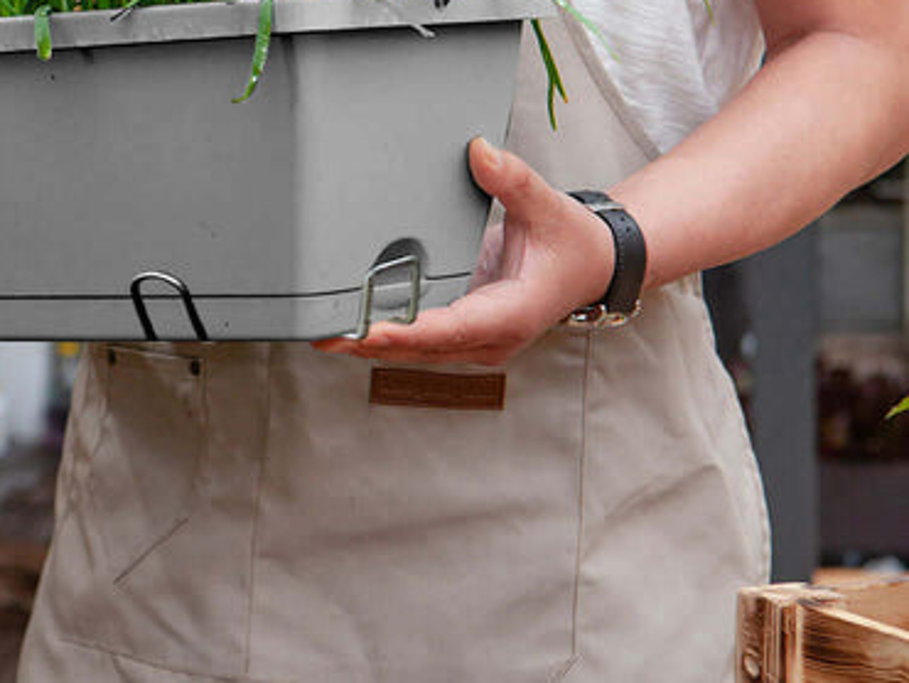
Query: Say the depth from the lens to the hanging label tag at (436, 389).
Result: Maybe 5.1 ft.
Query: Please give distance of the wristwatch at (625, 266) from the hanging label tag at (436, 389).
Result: Looks like 0.6 ft.
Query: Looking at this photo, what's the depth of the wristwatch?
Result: 4.6 ft from the camera.
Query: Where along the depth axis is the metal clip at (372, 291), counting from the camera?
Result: Somewhere near 4.3 ft.
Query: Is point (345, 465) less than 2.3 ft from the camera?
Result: Nope
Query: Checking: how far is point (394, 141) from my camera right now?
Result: 4.3 ft from the camera.
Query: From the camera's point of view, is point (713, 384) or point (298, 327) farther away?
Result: It would be point (713, 384).
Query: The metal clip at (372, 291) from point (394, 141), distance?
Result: Best guess: 0.2 ft.
